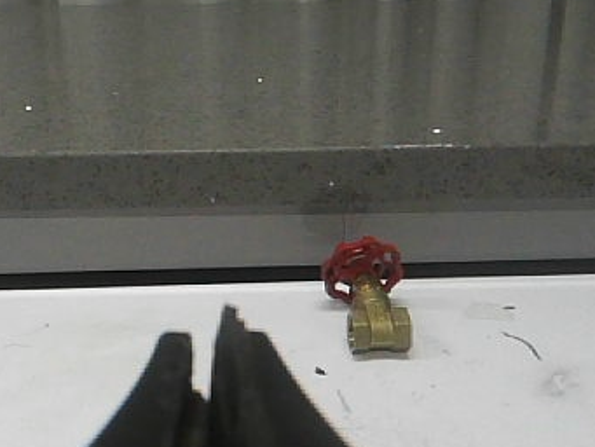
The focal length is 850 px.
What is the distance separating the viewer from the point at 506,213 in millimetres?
599

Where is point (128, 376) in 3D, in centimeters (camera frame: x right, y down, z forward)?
(-9.6, 8.6, 48.0)

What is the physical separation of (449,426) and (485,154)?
197 mm

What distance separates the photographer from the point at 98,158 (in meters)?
0.55

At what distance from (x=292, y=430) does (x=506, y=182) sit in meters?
0.51

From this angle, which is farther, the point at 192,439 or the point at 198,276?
the point at 198,276

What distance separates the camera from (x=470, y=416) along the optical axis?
45.7 centimetres

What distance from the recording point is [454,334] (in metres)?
0.53

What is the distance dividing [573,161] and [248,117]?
222 mm

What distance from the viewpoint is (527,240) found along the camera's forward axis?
0.61 metres

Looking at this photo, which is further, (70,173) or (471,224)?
(471,224)

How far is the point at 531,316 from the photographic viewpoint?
556 millimetres

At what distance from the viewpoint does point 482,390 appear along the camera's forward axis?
47.9 cm

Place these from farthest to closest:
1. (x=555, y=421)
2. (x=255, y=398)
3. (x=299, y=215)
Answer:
(x=299, y=215) > (x=555, y=421) > (x=255, y=398)

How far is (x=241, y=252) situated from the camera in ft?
1.94

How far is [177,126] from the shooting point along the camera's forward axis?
601 mm

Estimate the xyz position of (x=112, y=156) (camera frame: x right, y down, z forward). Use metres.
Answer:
(-0.120, -0.044, 0.547)

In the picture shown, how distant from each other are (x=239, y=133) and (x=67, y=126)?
4.91 inches

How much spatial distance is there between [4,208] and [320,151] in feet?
0.70

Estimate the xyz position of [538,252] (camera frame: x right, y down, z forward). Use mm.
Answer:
(166, 20, 616)

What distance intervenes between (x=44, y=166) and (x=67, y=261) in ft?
0.23

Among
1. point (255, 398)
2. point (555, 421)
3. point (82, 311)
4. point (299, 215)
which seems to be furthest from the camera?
point (299, 215)

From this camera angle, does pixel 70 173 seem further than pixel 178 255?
No
